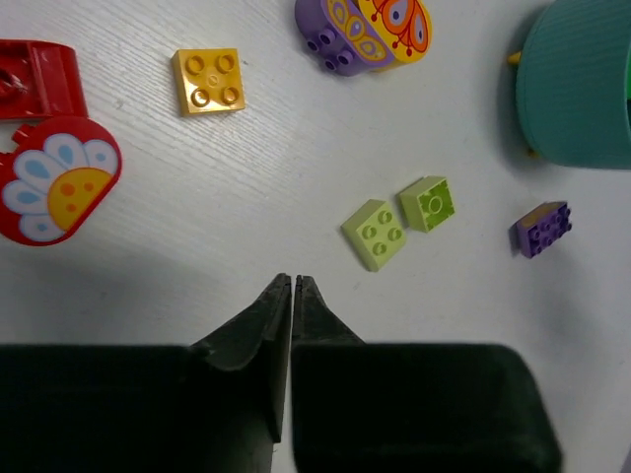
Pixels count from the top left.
Q: Moving forward 12 cm, would the gripper's fingertips go farther than the lime green studded brick at (x=373, y=231)? (Y/N)
A: Y
Q: Tell me: right or left, which direction moves the gripper away from the round teal ribbed plastic bowl at (x=575, y=54)?
A: left
Q: If the lime green studded brick at (x=373, y=231) were slid to the round teal ribbed plastic bowl at (x=575, y=54), which way would it move in the image, down or up?
A: up
Q: is the lime green studded brick at (x=373, y=231) left of the gripper? (Y/N)
A: N
